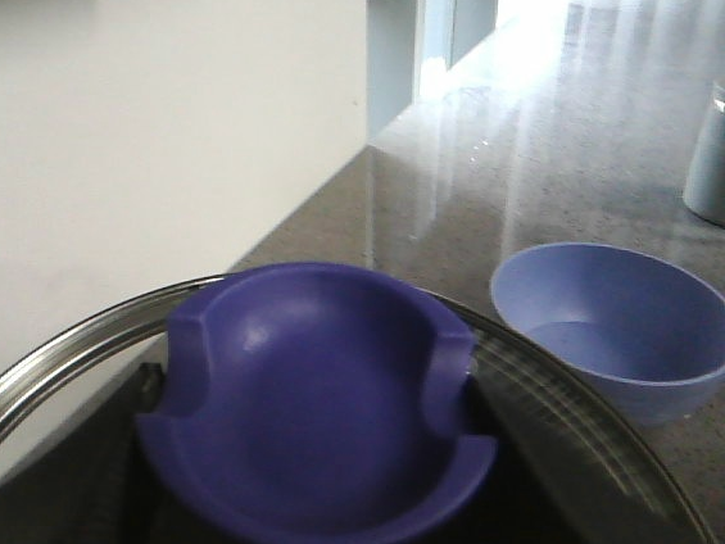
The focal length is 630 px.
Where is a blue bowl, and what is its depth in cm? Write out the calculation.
Position in the image: (309, 429)
Opposite edges: (170, 365), (492, 461)
Apparent size = sqrt((492 - 170)**2 + (461 - 365)**2) = 336 px
Physical size ~ 5.5 cm
Depth = focal length * physical size / apparent size = 630 * 5.5 / 336 = 10.3 cm
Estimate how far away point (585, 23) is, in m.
1.359
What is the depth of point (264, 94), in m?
0.578
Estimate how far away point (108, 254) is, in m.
0.433
